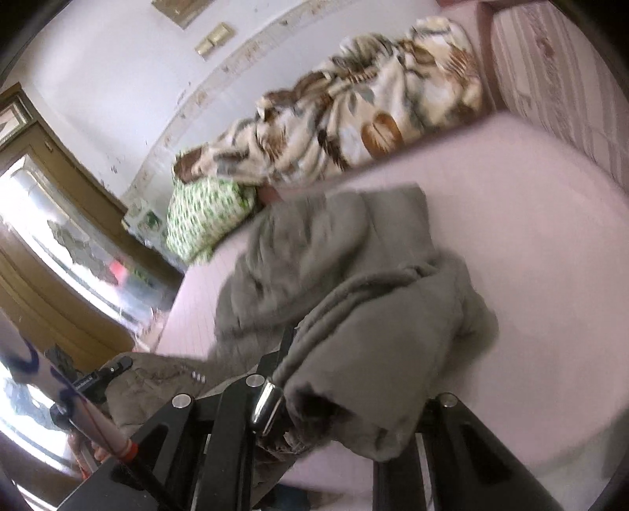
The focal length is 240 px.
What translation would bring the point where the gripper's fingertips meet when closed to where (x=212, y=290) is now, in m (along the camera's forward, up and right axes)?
(0.616, -0.026, -0.329)

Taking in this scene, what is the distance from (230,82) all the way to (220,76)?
56 millimetres

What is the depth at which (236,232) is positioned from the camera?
0.905 m

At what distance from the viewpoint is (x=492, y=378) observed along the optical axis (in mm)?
191

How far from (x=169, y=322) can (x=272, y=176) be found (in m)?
0.682

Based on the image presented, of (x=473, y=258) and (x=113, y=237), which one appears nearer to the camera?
(x=473, y=258)

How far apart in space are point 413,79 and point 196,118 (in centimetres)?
89.3

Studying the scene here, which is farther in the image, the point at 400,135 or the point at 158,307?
the point at 158,307

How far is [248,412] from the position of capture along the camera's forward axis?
67 millimetres

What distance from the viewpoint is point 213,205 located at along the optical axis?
2.437 ft

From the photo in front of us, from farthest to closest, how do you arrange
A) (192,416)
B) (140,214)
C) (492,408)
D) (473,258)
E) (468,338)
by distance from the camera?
(140,214)
(473,258)
(468,338)
(492,408)
(192,416)

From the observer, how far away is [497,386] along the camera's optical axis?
7.14 inches

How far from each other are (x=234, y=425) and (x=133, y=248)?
1.466 metres

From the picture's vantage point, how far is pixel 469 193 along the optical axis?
1.185ft

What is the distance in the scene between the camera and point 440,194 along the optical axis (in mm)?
405

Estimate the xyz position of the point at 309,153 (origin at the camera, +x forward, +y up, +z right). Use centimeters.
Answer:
(64.1, 34.1, -0.8)

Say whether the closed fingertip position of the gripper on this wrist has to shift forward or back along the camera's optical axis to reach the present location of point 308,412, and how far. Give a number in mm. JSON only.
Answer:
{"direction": "back", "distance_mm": 57}

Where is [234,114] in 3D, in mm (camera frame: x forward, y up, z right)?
(818, 658, -323)

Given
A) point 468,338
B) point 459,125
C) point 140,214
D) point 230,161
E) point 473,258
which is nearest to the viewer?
point 468,338

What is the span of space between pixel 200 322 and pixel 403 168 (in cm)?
70.3

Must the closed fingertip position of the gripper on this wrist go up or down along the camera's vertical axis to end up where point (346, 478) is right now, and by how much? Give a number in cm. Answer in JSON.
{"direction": "down", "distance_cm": 21.9}

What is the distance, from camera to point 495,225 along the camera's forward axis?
29.3cm

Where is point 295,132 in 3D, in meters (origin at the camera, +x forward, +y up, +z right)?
(0.646, 0.422, -0.050)

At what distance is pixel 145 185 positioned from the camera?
110.8cm

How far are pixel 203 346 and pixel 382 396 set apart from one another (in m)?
0.605

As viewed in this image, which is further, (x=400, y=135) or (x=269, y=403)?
(x=400, y=135)

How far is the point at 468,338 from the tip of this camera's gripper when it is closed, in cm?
21.8
